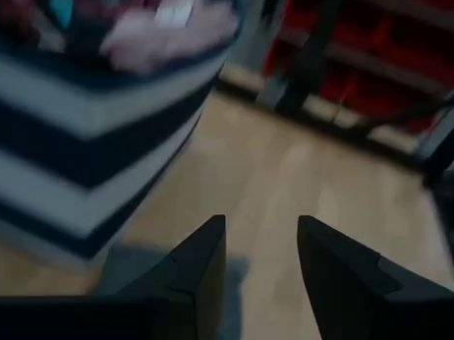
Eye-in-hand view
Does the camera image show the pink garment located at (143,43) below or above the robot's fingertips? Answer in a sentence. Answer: In the camera image, the pink garment located at (143,43) is above the robot's fingertips.
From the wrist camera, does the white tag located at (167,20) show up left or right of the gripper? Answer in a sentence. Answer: Relative to my fingers, the white tag located at (167,20) is on my left.
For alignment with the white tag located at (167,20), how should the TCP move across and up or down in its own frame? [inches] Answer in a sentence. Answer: To center the white tag located at (167,20) on the tool axis, the gripper moves 3.1 inches to the left and 3.7 inches up.
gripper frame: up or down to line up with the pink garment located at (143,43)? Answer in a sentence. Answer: In the end effector's frame, the vertical direction toward the pink garment located at (143,43) is up.
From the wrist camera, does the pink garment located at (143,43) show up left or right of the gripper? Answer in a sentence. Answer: Relative to my fingers, the pink garment located at (143,43) is on my left.
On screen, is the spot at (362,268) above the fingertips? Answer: No.
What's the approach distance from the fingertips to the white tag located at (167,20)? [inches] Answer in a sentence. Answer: The gripper's remaining advance to be level with the white tag located at (167,20) is 10.1 inches.
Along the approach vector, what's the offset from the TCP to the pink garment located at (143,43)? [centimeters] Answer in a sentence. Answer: The gripper's remaining advance to be level with the pink garment located at (143,43) is 23.4 centimeters.
